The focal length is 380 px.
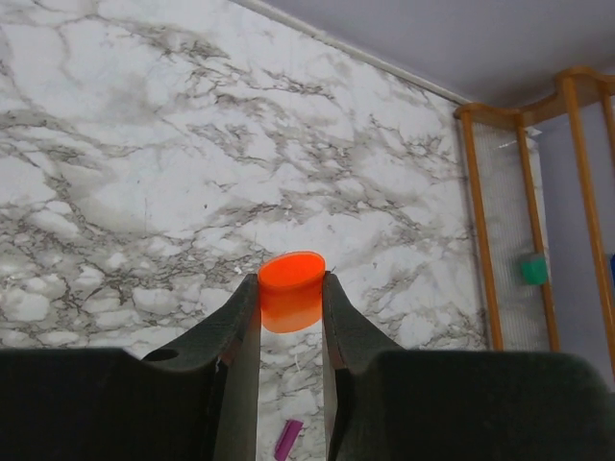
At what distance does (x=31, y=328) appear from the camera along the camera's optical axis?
28.7 cm

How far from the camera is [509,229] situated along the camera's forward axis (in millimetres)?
664

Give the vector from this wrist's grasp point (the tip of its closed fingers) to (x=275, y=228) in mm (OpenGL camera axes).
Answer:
(-32, 27, -266)

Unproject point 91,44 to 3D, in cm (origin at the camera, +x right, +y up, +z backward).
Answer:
(-20.0, 17.4, -34.0)

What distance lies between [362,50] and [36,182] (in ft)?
1.435

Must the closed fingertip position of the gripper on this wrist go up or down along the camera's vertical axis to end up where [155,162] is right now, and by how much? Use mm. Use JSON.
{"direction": "up", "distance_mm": 87}

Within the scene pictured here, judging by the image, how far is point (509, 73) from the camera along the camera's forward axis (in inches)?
23.06

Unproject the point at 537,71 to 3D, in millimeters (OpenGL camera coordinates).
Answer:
(352, 254, -578)

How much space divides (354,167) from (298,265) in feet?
1.212

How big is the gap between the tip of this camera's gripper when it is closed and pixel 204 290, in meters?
0.237

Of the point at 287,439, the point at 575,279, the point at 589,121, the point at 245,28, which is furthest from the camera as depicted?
the point at 575,279

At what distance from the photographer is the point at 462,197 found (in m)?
0.608

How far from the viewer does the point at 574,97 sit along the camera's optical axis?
521 mm

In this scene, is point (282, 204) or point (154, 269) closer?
point (154, 269)

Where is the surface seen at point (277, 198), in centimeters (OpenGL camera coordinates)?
(-3.7, 4.1, -42.2)

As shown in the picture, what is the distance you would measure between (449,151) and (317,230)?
30.0cm

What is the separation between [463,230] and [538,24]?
0.294 m

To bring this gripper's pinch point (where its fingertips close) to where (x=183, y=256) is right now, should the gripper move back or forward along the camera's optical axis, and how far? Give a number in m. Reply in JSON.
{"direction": "forward", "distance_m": 0.208}

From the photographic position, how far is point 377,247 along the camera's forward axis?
1.617 feet

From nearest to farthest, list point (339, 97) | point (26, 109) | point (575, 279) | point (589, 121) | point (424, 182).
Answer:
point (26, 109)
point (339, 97)
point (424, 182)
point (589, 121)
point (575, 279)

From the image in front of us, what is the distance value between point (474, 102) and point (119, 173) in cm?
58.9

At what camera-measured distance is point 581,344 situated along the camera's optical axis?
2.171 ft

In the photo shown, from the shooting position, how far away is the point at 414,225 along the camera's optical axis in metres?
0.537

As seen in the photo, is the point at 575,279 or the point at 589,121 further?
the point at 575,279

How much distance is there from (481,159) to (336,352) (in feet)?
2.177

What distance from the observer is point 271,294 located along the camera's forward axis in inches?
5.33
